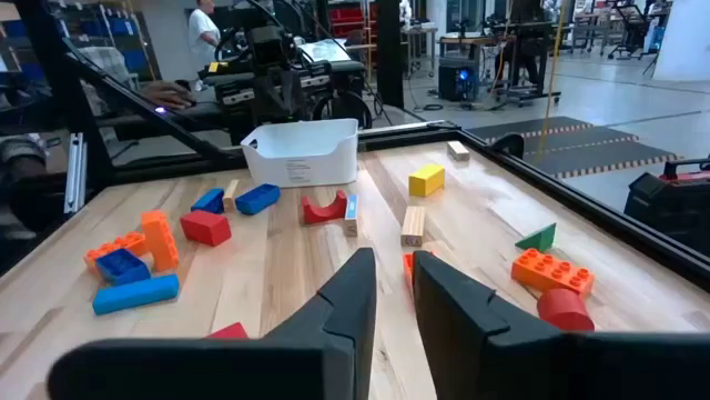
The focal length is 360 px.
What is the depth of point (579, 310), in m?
0.288
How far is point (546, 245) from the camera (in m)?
0.395
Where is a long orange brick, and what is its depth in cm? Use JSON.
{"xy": [546, 272], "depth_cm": 33.4}
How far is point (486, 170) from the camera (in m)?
0.622
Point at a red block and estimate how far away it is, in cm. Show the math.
Pixel: (205, 226)
Edges: (181, 222), (230, 233)
Apparent span = √((230 - 181)² + (233 - 222)²) = 50 px
True span ≈ 6.6 cm
Depth = focal length · true span / apparent span = 360 · 6.6 / 50 = 47.5 cm
